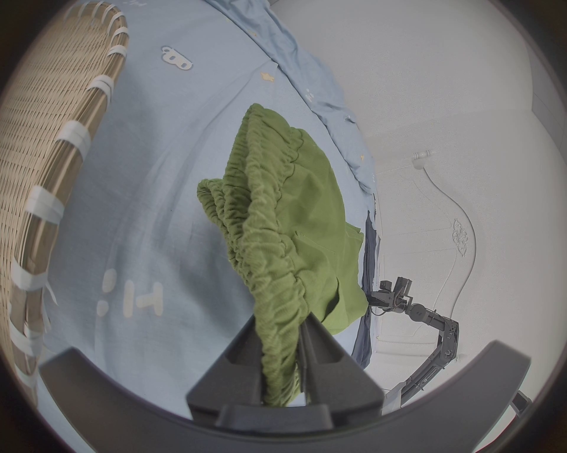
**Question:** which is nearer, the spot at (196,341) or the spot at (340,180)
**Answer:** the spot at (196,341)

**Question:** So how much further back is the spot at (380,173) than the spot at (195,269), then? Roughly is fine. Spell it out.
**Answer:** ninety-eight centimetres

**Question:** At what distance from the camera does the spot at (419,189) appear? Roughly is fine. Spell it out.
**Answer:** eighty-four centimetres

